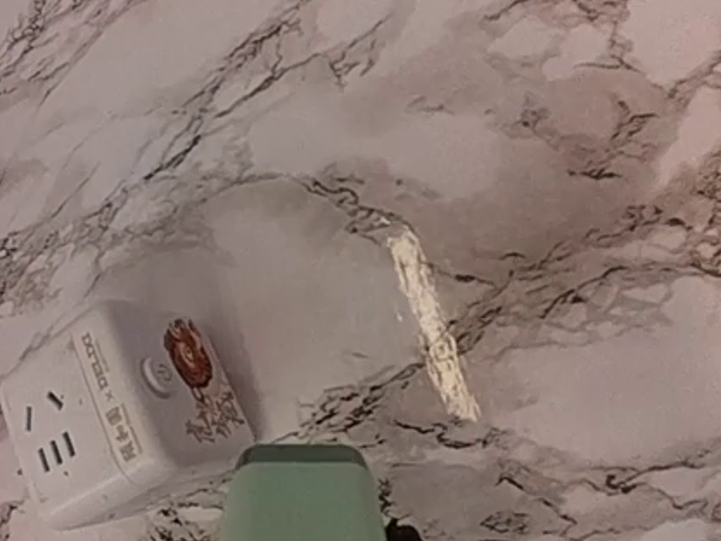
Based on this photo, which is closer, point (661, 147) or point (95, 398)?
point (95, 398)

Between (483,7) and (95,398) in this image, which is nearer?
(95,398)

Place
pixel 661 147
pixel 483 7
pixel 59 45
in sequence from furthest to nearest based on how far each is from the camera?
1. pixel 59 45
2. pixel 483 7
3. pixel 661 147

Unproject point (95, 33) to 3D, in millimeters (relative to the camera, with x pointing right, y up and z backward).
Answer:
(-131, 121, -264)

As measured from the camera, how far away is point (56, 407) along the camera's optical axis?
0.16 meters

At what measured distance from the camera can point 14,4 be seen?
0.30 m

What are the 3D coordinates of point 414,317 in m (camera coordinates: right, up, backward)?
(0.017, -0.015, -0.190)

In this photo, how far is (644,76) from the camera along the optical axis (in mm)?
180

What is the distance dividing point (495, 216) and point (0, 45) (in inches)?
11.84

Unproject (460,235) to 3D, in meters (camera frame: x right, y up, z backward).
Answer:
(0.032, 0.011, -0.190)

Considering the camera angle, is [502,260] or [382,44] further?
[382,44]

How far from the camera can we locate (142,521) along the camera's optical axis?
206 mm

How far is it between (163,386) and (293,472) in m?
0.07

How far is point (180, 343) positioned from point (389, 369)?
0.07 metres

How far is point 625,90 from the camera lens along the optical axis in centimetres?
18.1

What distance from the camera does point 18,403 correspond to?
0.535 ft

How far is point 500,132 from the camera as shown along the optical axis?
0.19 metres

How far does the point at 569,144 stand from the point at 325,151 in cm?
8.5

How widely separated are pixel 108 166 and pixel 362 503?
0.20 meters

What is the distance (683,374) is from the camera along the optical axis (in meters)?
0.16

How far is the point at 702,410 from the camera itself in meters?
0.16

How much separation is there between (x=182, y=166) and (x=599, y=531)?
20.0 centimetres

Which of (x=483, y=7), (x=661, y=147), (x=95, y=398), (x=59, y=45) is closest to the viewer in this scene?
(x=95, y=398)
